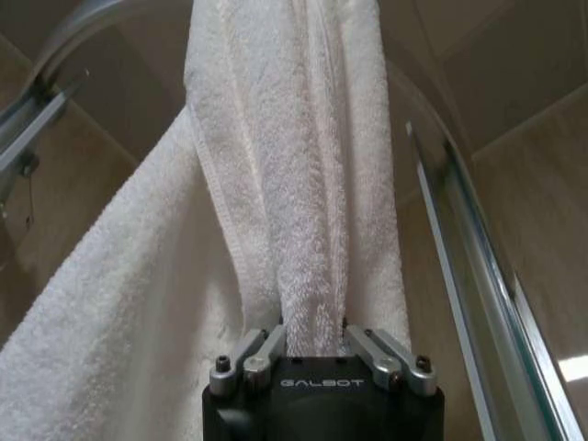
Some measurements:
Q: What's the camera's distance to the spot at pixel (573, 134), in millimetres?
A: 828 millimetres or so.
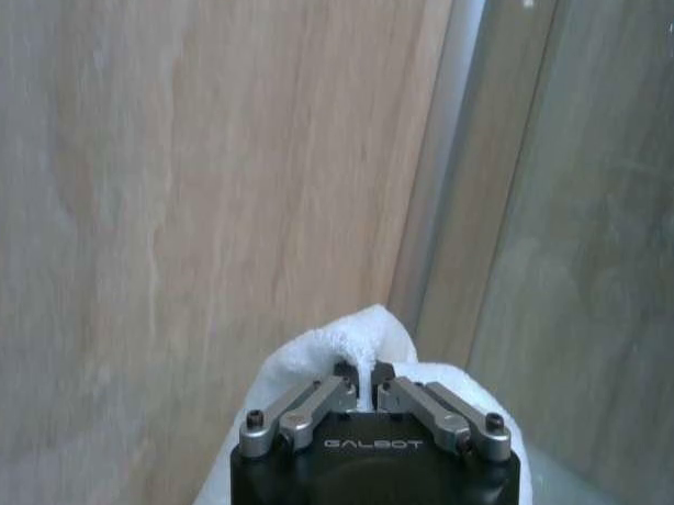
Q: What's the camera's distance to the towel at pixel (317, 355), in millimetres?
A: 192 millimetres or so.
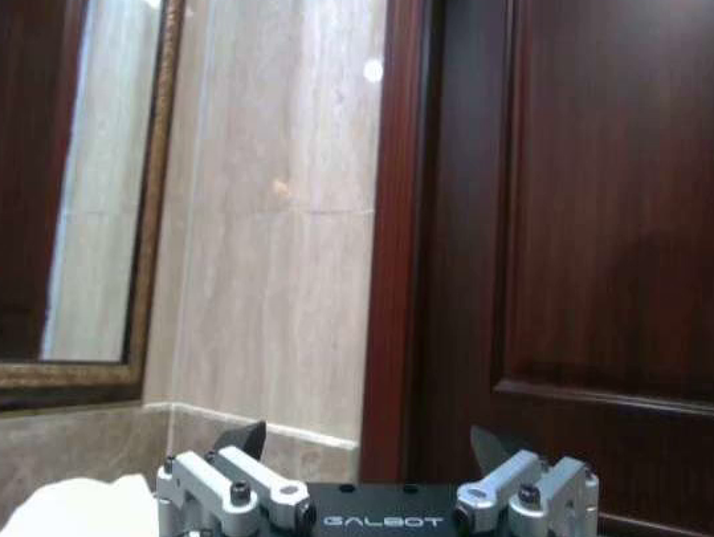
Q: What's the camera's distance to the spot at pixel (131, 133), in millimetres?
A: 914 millimetres or so.
